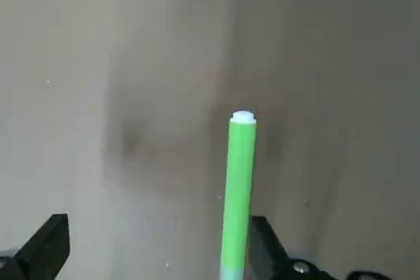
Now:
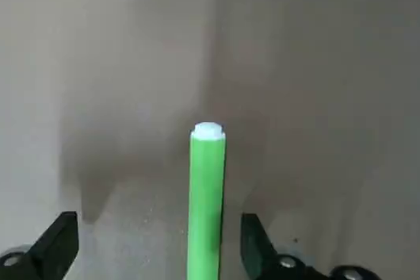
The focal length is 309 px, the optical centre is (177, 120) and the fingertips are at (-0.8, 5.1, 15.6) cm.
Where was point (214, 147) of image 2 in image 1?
[248, 129]
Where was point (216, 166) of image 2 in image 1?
[249, 147]
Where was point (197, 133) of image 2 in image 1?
[236, 119]
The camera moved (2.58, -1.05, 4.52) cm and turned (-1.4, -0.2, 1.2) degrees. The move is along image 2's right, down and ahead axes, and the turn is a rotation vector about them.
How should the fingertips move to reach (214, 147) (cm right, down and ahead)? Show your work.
Same point in image 1: (248, 129)
Lens distortion: small
Without the rotation = (248, 129) rotated by (1.4, 0.2, -1.2) degrees = (249, 120)
Parallax in x = 249 - 214 = 35 px
Pixels from centre = 249 - 177 = 72 px
Depth = (focal length * move right - pixels from centre * move ahead) / parallax = (309 * 2.58 - 72 * 4.52) / 35 = (797.22 - 325.44) / 35 = 471.78 / 35 = 13.5 cm
Right of the camera = (x - centre x) * depth / focal length = (214 - 177) * 13.5 / 309 = 1.6 cm
Down from the camera = (y - centre y) * depth / focal length = (147 - 120) * 13.5 / 309 = 1.2 cm
From the fingertips = (right, down, depth) - fingertips = (1.6, 1.2, 13.5) - (-0.8, 5.1, 15.6) = (2.4, -3.9, -2.1) cm
Would closing now pinch that exact spot? no
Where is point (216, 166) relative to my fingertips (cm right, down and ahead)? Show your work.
Same point in image 1: (249, 147)
Lens distortion: small
Without the rotation = (249, 147) rotated by (1.4, 0.2, -1.2) degrees = (250, 138)
Parallax in x = 250 - 216 = 34 px
Pixels from centre = 250 - 177 = 73 px
Depth = (focal length * move right - pixels from centre * move ahead) / parallax = (309 * 2.58 - 73 * 4.52) / 34 = (797.22 - 329.96) / 34 = 467.26 / 34 = 13.7 cm
Right of the camera = (x - centre x) * depth / focal length = (216 - 177) * 13.7 / 309 = 1.7 cm
Down from the camera = (y - centre y) * depth / focal length = (166 - 120) * 13.7 / 309 = 2.0 cm
From the fingertips = (right, down, depth) - fingertips = (1.7, 2.0, 13.7) - (-0.8, 5.1, 15.6) = (2.5, -3.1, -1.9) cm
Would closing now pinch that exact spot? no
